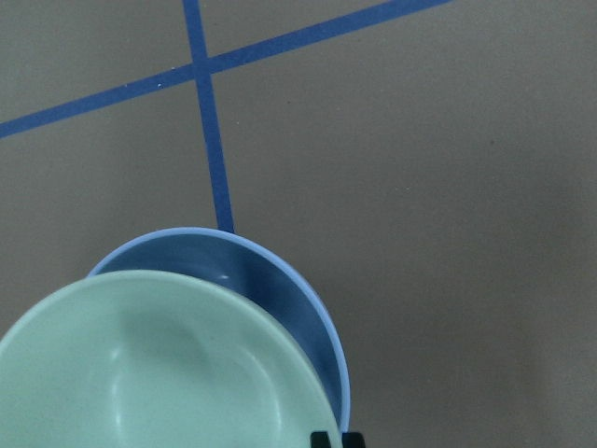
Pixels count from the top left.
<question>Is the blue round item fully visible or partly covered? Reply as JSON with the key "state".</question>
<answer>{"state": "partly covered"}</answer>
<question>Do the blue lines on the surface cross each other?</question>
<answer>Yes, two blue lines cross near the top left.</answer>
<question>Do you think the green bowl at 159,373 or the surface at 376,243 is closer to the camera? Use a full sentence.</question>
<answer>Checking the green bowl at 159,373 against the surface at 376,243, the one with less depth is the green bowl at 159,373.</answer>
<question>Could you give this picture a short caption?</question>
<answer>Pale green dish over a blue bowl</answer>
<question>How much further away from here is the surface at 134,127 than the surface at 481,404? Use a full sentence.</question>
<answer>In this image, the surface at 134,127 is behind the surface at 481,404 by roughly 5.5 cm.</answer>
